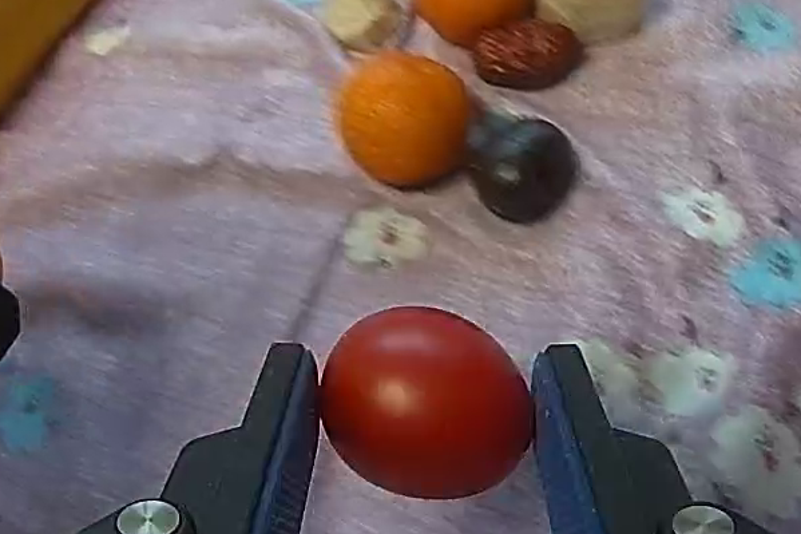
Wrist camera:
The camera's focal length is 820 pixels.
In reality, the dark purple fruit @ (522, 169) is 1.1 inches wide.
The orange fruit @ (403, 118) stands 1.0 inches high.
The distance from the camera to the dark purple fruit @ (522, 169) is 7.7 inches.
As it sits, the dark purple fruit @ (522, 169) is 0.6 inches tall.
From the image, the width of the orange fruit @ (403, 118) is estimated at 1.3 inches.
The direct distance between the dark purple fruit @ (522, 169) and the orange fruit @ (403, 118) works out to 1.2 inches.
